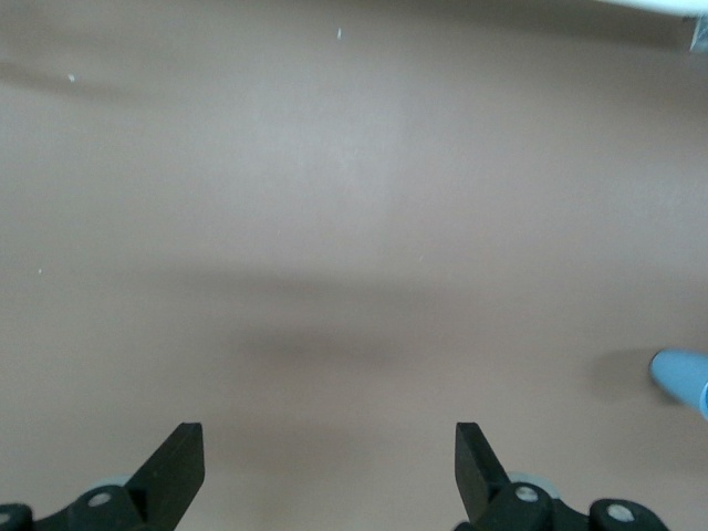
Prompt: For the log: distance between pixel 48,493 and pixel 186,425 in cm? Just the number.
Response: 65.7

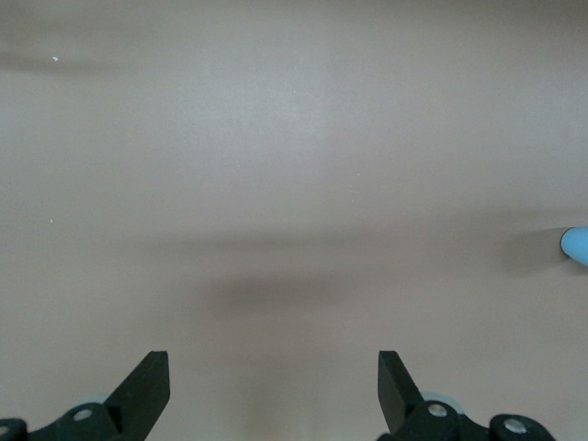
Prompt: For the log: distance between pixel 556,80 and pixel 253,282 in cm? Just the number.
Response: 61.2

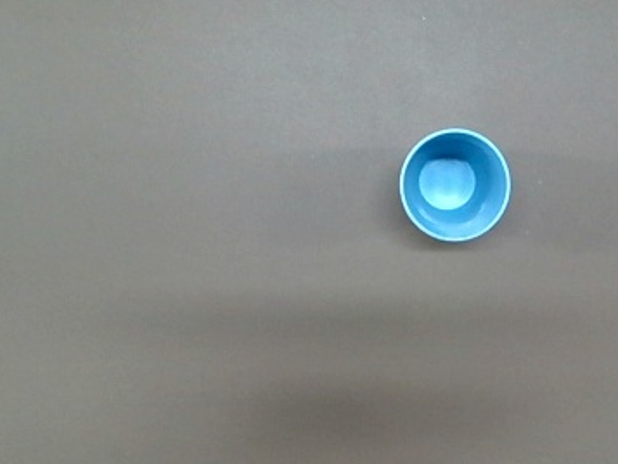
Prompt: For the log: distance between pixel 440,66 and pixel 489,321 in cm? Just the number.
Response: 22.5

